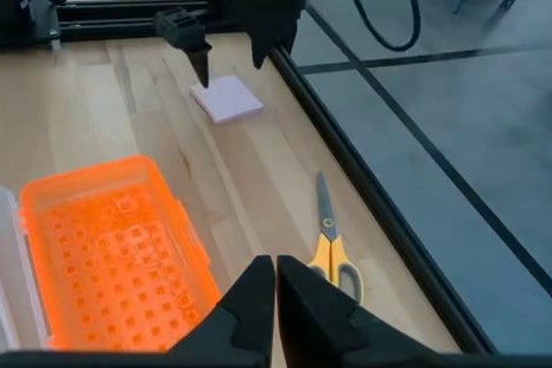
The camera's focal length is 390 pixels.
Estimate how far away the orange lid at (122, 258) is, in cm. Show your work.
True size ≈ 14.5 cm
Opposite edges: (36, 278), (198, 242)
Size in the image = √((198 - 36)² + (278 - 242)²) = 166 px
Depth = focal length × true size / size in the image = 390 × 14.5 / 166 = 34.1 cm
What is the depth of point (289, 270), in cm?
9.8
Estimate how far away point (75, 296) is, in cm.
34.4
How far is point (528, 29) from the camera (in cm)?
318.8
